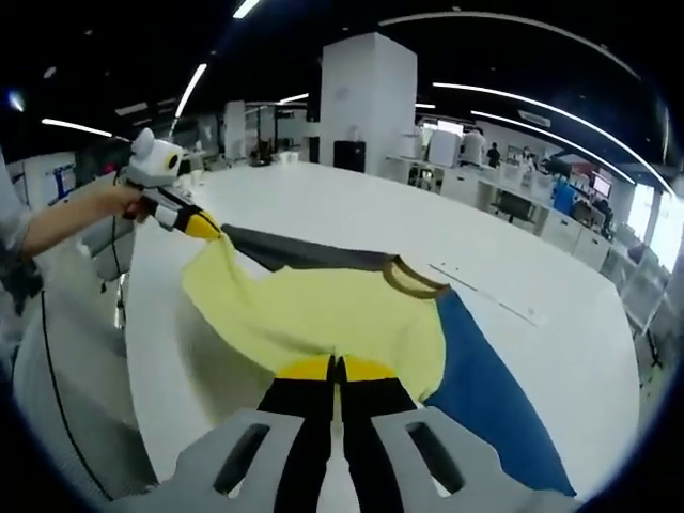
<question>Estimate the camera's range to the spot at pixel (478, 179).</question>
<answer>About 1807 mm.</answer>
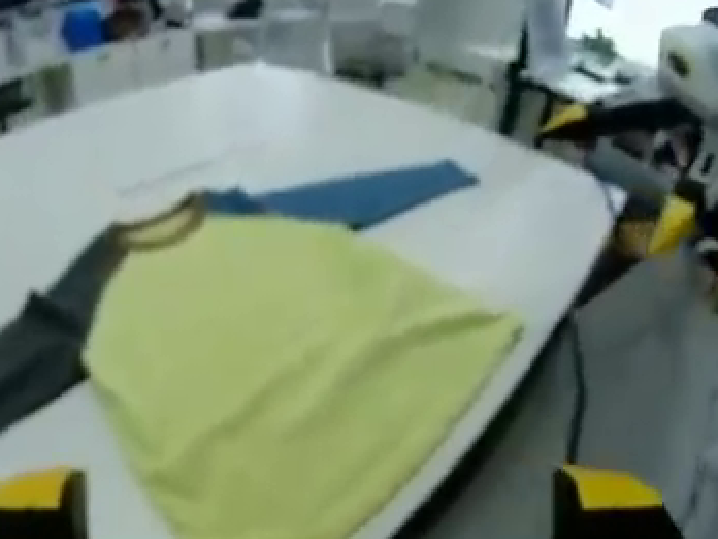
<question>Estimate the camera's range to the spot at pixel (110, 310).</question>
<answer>About 385 mm.</answer>
